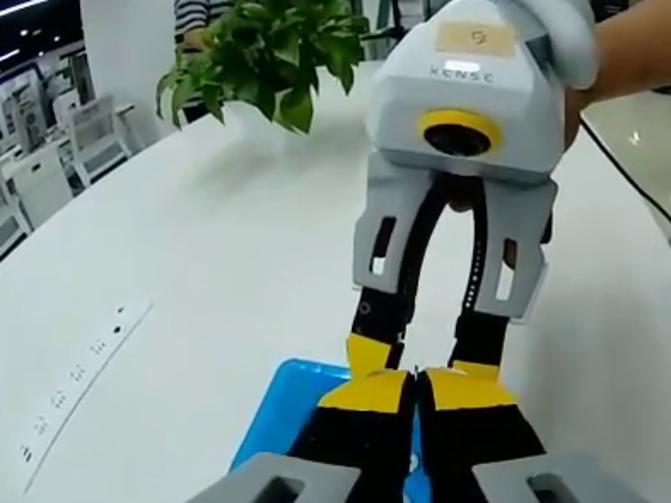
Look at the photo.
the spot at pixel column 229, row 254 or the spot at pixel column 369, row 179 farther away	the spot at pixel column 229, row 254
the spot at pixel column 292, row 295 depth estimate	35.8 cm
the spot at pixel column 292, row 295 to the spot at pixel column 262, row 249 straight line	10.0 cm
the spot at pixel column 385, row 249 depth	16.3 cm
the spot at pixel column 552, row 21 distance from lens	8.2 cm
